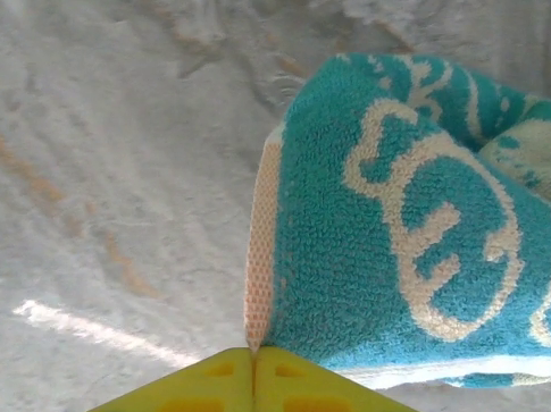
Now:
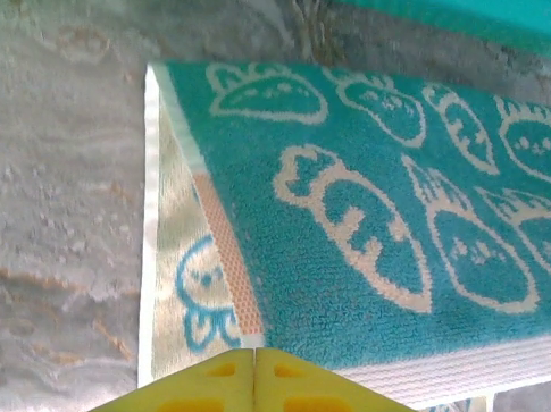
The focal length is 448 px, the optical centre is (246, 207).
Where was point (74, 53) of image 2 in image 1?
out of view
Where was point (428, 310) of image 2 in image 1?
moved
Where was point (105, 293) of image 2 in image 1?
[358, 11]
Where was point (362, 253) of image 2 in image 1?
moved
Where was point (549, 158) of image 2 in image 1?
out of view
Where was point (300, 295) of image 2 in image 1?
moved
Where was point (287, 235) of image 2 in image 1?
moved
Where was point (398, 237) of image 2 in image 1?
moved
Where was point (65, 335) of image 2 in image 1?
[300, 38]
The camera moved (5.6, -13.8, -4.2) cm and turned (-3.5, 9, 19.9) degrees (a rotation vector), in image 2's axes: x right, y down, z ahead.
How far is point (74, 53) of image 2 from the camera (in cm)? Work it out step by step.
Match in image 1: out of view, so can't triangulate
Depth ≈ 19.9 cm
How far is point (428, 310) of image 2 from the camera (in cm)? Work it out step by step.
Match in image 1: it moved, so can't triangulate
Depth ≈ 12.5 cm
